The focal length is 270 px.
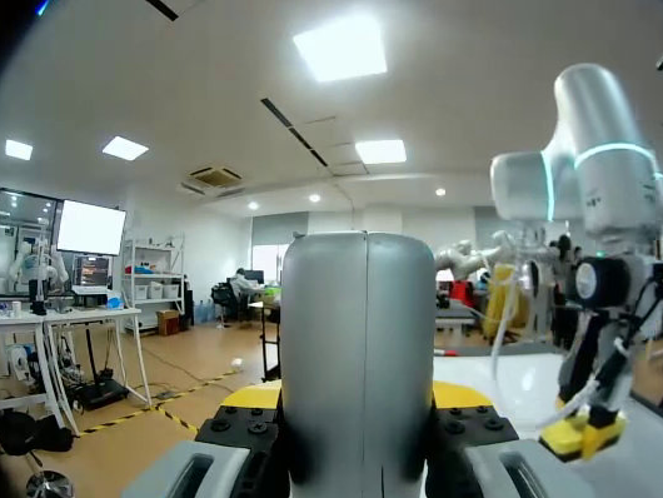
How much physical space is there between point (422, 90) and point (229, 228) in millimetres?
4768

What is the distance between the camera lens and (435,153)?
3.148m

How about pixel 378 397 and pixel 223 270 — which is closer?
pixel 378 397

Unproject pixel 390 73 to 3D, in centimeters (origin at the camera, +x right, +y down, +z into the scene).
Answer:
(44.6, -149.3, 183.2)

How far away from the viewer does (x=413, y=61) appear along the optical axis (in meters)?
1.654

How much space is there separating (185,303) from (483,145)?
545.2 centimetres

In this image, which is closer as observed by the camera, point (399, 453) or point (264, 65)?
point (399, 453)

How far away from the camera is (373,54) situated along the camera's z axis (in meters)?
1.554

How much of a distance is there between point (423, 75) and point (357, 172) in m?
2.189

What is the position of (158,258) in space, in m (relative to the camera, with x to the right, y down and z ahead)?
(-3.154, 0.101, 4.060)

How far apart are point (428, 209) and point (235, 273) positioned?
13.912 feet

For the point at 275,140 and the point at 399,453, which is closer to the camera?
the point at 399,453

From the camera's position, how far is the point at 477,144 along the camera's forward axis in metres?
2.746

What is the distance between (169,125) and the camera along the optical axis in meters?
2.346

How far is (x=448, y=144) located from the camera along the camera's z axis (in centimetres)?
289.5

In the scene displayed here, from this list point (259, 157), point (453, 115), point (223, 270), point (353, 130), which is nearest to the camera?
point (453, 115)

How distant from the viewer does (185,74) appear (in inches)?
65.13

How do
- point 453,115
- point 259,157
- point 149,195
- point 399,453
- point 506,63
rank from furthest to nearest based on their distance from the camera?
point 149,195 > point 259,157 > point 453,115 > point 506,63 > point 399,453

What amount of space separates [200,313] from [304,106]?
4200 mm

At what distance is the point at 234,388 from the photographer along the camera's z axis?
6.557ft

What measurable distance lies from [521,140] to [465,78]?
4.359ft

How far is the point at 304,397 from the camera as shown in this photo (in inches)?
2.81

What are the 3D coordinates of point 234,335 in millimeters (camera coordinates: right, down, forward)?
(-1605, 1372, 3944)
